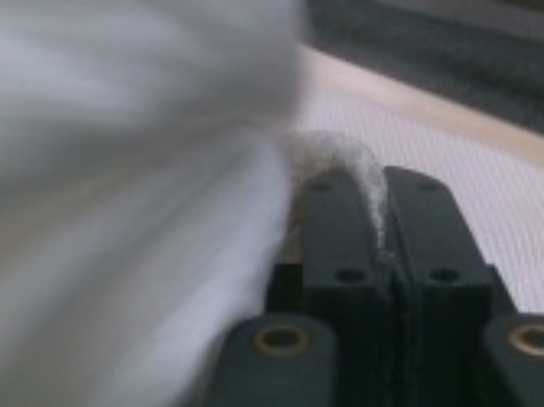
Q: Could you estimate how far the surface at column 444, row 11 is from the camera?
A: 157.6 cm
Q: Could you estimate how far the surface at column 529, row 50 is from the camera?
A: 144.2 cm
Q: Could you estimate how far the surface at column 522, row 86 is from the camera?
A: 136.8 cm
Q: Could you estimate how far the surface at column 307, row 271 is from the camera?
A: 8.2 cm
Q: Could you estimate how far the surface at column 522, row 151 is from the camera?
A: 38.0 cm
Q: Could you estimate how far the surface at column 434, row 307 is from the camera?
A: 7.8 cm
